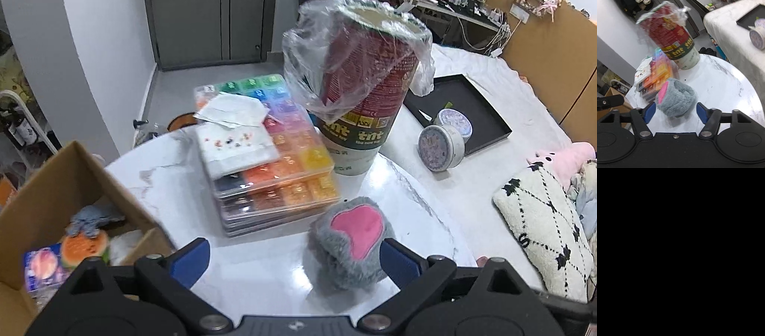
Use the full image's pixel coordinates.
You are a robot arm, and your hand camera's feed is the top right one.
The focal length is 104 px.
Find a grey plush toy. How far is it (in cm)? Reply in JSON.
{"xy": [676, 98], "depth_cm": 20.4}
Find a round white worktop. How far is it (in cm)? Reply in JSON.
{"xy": [729, 87], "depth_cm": 20.8}
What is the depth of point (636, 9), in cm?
118.5
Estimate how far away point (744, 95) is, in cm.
17.5
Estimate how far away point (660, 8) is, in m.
0.20
